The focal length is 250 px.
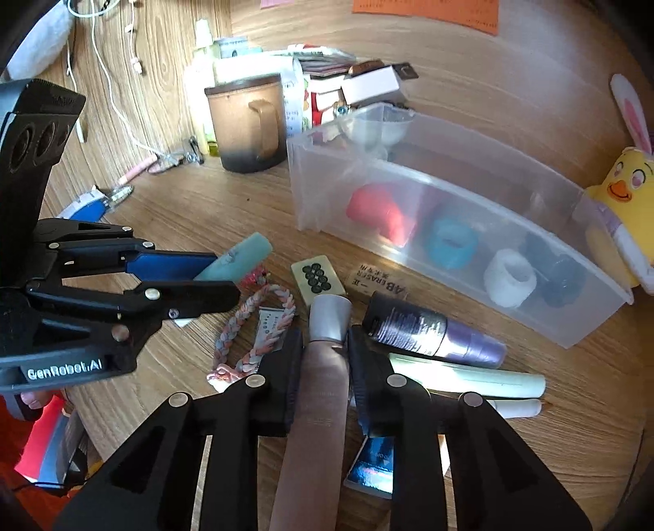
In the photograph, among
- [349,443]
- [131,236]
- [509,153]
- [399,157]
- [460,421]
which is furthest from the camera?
[399,157]

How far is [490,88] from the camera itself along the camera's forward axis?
0.210 m

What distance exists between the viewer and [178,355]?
0.132 meters

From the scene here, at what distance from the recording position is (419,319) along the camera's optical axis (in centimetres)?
12.0

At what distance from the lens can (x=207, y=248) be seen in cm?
19.4

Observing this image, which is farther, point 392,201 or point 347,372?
point 392,201

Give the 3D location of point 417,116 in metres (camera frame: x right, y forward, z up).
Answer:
(0.098, 0.214, 0.162)

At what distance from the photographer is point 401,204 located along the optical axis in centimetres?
13.8

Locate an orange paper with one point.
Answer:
(430, 10)

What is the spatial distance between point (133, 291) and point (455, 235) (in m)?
0.166

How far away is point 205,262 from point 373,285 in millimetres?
103

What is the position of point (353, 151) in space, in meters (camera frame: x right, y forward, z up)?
(0.029, 0.219, 0.113)

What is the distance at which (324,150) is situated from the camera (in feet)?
0.459

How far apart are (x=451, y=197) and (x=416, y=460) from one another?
11.7 centimetres

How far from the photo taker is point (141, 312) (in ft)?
0.255

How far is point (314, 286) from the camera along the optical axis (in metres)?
0.146

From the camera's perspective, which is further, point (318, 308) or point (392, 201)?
point (392, 201)

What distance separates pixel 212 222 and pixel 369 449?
0.703 ft
